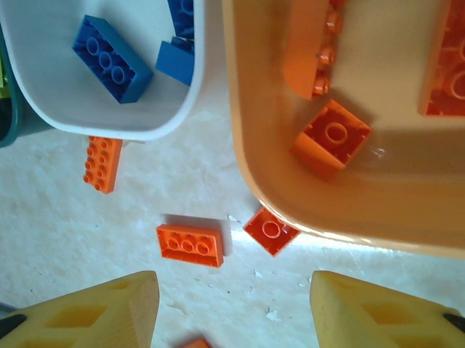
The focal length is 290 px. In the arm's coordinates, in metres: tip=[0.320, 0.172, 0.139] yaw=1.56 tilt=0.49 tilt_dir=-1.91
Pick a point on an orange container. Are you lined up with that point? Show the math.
Orange container: pixel (290, 191)
Spot straight below the gripper: (290, 211)
Offset right in the image ≈ -0.004 m
Offset up in the image ≈ 0.005 m
Image right, in the arm's axes = (cos(yaw), sin(yaw)) = (cos(1.56), sin(1.56)) = (0.011, 1.000)
Image up, in the arm's axes = (-sin(yaw), cos(yaw)) = (-1.000, 0.011)
Move = offset right · image right + offset up · image up = -0.004 · (0.011, 1.000) + 0.005 · (-1.000, 0.011) = (-0.005, -0.004) m
Target = tip + move = (0.320, 0.172) + (-0.005, -0.004) = (0.315, 0.168) m
Distance to move = √((-0.005)² + (-0.004)²) = 0.006 m
Lined up (within 0.02 m)? 0.006 < 0.02, so yes
